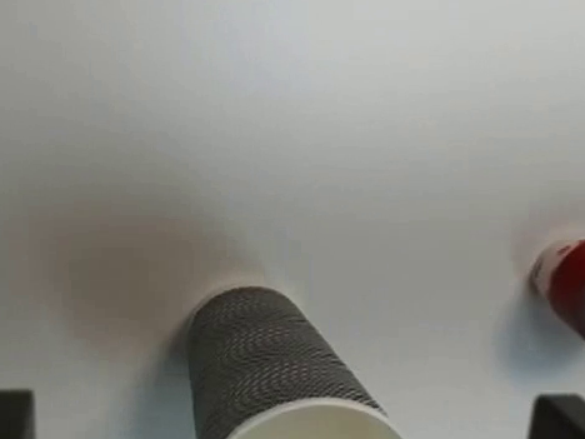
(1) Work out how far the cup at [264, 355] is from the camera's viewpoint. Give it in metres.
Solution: 0.387 m.
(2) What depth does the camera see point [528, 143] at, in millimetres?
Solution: 488 mm.
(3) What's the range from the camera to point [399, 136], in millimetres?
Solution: 469 mm.
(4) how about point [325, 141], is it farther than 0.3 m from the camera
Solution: Yes.
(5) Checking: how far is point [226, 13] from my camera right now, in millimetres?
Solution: 424 mm.
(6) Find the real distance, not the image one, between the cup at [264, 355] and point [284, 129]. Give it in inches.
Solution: 4.7 in.
